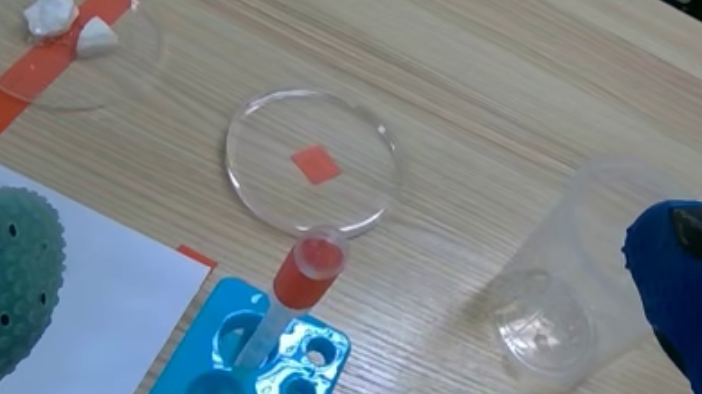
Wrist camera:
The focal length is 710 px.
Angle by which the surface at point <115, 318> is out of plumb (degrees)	89
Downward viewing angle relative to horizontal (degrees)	54
